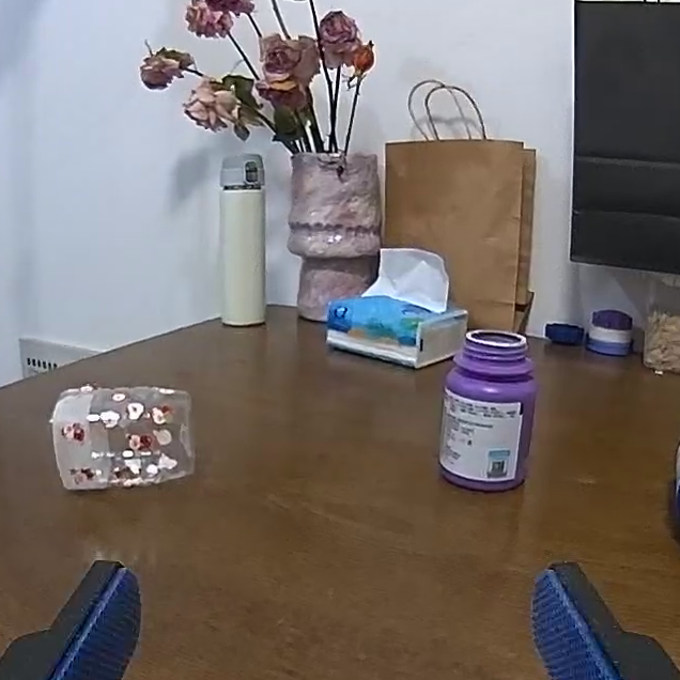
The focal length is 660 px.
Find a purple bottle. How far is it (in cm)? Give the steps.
Pixel: (492, 383)
Opposite edges: (444, 406), (533, 414)
Size in the image = √((533 - 444)² + (414 - 406)²) = 89 px
Real size ≈ 5.9 cm
Distance from the camera = focal length · real size / size in the image = 660 · 5.9 / 89 = 43.8 cm
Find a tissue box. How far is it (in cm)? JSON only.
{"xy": [390, 329], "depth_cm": 70.7}
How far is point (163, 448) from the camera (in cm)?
41.1
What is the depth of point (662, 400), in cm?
61.9
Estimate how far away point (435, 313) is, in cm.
72.0
